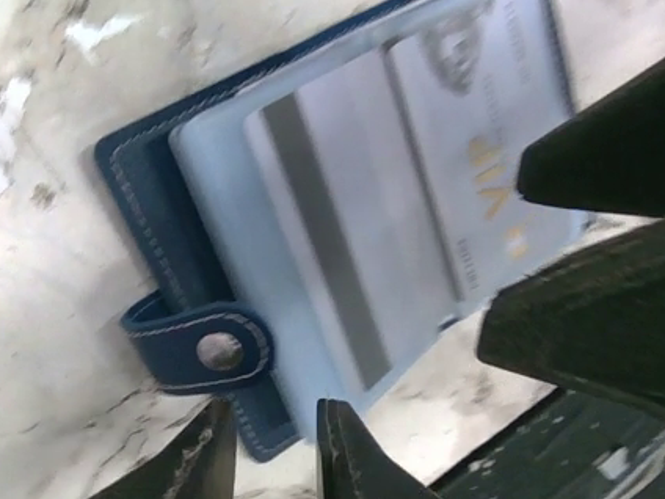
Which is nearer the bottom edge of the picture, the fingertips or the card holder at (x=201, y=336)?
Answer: the fingertips
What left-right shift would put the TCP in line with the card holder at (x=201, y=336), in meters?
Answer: left by 0.018 m
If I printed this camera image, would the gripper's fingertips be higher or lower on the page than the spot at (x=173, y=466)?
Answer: higher
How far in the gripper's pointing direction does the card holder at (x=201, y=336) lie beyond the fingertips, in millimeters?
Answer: 16 mm
